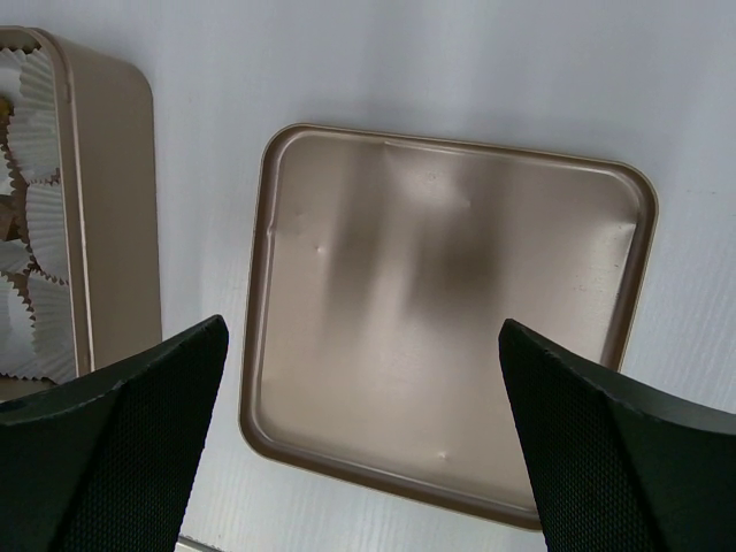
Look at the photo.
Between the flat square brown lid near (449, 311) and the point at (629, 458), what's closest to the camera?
The point at (629, 458)
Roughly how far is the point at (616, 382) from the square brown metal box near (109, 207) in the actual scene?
231 mm
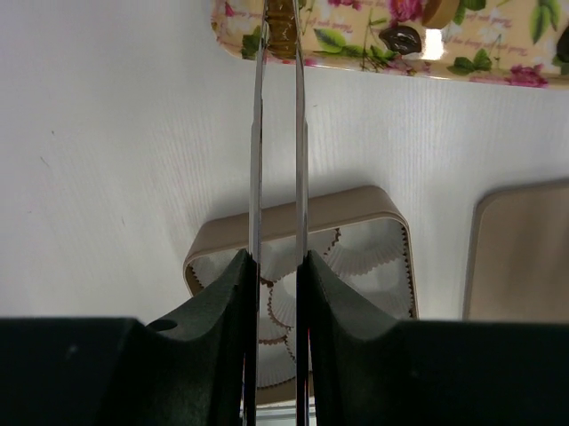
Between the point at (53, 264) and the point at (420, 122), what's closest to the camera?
The point at (420, 122)
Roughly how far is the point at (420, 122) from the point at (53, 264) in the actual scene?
367 mm
